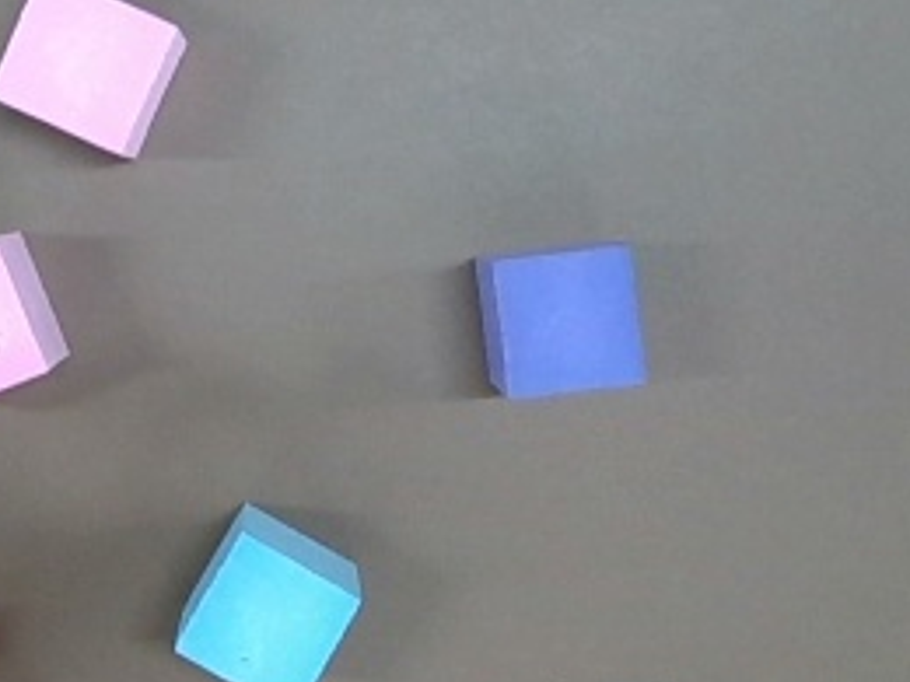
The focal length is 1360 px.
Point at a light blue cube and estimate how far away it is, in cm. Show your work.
Location: (274, 603)
Edge pixels: (203, 573), (334, 647)
Apparent size = √((334 − 203)² + (647 − 573)²) = 150 px
True size ≈ 6.4 cm
Depth = focal length × true size ÷ apparent size = 1360 × 6.4 ÷ 150 = 58.0 cm
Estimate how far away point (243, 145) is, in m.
0.634
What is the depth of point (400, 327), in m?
0.635
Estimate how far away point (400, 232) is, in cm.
63.4
